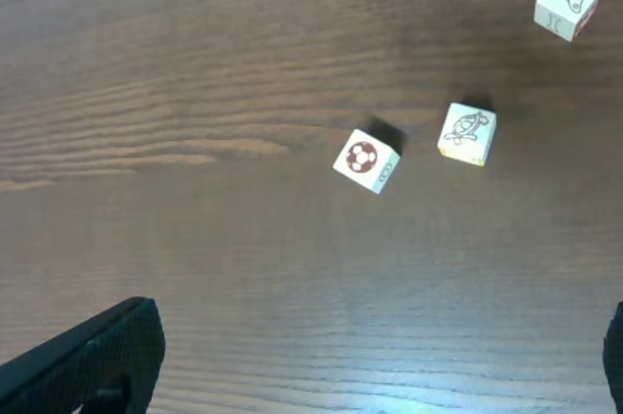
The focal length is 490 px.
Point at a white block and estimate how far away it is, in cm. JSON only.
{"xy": [367, 161], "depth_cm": 31.5}
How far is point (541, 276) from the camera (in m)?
0.30
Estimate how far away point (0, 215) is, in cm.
41.9
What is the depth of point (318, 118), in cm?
36.5
